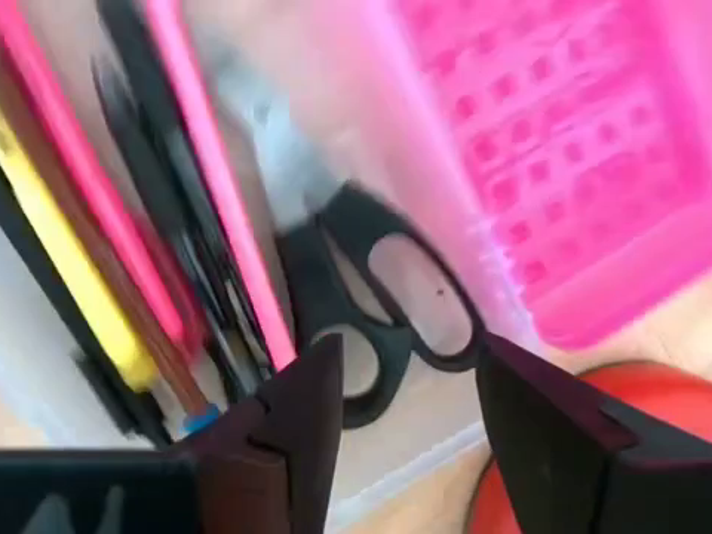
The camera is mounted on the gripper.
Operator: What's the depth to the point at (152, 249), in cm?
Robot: Close to 13.2 centimetres.
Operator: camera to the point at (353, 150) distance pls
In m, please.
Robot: I'd say 0.158 metres.
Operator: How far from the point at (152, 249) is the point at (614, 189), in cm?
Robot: About 16.5 centimetres apart.
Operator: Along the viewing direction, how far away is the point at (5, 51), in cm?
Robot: Close to 11.7 centimetres.
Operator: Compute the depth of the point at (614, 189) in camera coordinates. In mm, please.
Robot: The point at (614, 189) sits about 182 millimetres away.
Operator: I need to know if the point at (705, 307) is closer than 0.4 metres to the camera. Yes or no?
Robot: yes
